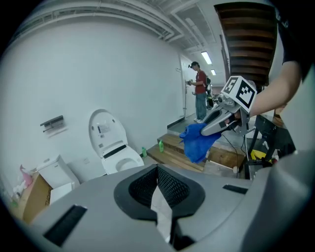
What distance separates the lid at (104, 131) from the camera? No need to be exact. Reply in plain English.

Roughly 0.8 metres.

Need to know the nearer one: the cloth at (197, 140) or pixel (185, 60). Reply in plain English.

The cloth at (197, 140) is closer to the camera.

Which sits in front relative to the camera, pixel (180, 89) or pixel (220, 101)? Reply in plain English.

The nearer one is pixel (220, 101).

i need the depth for pixel (155, 138)
No need to be exact. Reply in plain English.

1.6 metres from the camera.

How far does the camera sit from pixel (165, 93)? No need to be exact. Reply in plain English.

Around 1.6 metres.

Camera distance of pixel (208, 66)? No need to be exact. Reply in plain English.

The depth is 3.2 metres.

For the log: distance between pixel (208, 66) and the cloth at (197, 140)? No need to be exact. Reply in plain English.

It's about 5.6 metres.

